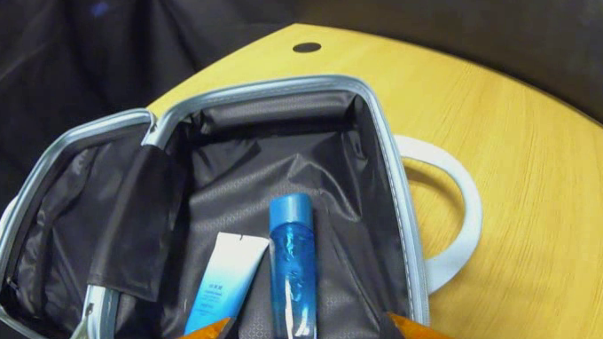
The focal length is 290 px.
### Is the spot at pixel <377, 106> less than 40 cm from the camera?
Yes

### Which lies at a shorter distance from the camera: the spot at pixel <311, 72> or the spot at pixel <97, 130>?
spot at pixel <97, 130>

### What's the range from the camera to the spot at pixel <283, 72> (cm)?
48.5

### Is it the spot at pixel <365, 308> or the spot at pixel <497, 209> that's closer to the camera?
spot at pixel <365, 308>

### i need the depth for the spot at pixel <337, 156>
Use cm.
30.7

